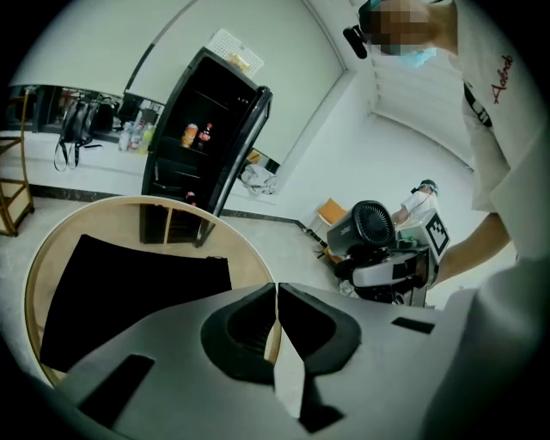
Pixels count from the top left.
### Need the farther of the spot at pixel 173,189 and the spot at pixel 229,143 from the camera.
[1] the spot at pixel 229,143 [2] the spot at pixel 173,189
[2]

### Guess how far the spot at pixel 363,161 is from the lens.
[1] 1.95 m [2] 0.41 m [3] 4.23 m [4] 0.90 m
[1]

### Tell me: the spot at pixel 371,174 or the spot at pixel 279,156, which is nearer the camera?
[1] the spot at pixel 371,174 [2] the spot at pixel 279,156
[2]

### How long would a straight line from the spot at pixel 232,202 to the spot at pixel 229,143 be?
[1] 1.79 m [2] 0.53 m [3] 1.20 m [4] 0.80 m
[4]

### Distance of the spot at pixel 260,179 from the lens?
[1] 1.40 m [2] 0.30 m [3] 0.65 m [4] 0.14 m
[1]

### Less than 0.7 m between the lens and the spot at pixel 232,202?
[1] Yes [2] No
[2]

